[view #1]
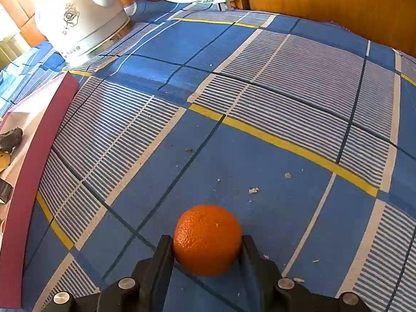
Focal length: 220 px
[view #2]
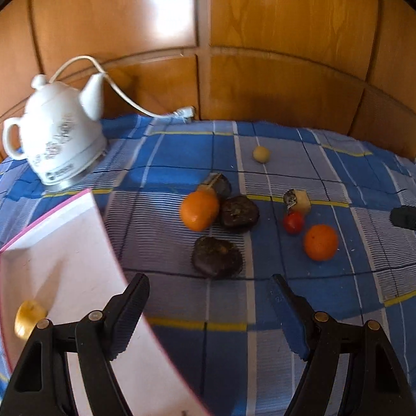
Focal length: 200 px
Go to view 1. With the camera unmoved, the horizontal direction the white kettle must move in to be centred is right.
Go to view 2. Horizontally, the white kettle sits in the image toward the left.
